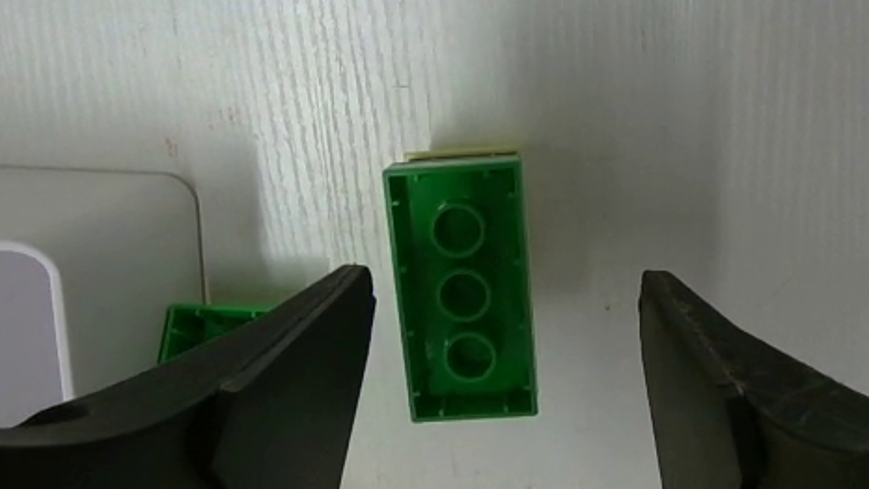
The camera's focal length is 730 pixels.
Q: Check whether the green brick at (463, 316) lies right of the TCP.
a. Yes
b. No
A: b
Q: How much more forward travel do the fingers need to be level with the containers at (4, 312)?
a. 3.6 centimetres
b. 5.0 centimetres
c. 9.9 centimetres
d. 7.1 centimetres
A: a
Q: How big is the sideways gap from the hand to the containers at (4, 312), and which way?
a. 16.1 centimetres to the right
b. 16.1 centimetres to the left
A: b
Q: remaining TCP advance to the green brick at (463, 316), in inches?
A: 0.4 inches.
